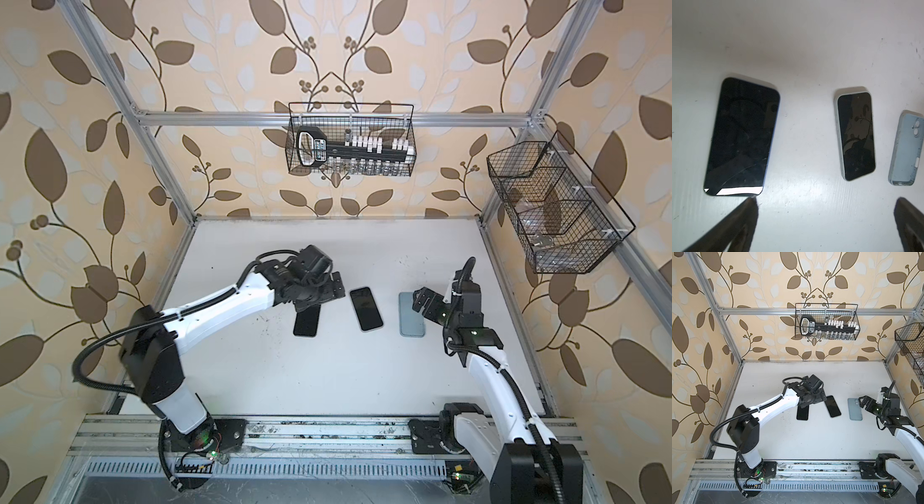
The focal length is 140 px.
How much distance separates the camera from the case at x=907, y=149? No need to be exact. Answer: Estimated at 27 centimetres.
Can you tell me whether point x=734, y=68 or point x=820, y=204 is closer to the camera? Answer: Should be point x=734, y=68.
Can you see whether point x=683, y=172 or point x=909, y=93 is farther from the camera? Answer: I think point x=909, y=93.
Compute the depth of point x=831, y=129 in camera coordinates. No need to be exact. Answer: 24 centimetres or so.
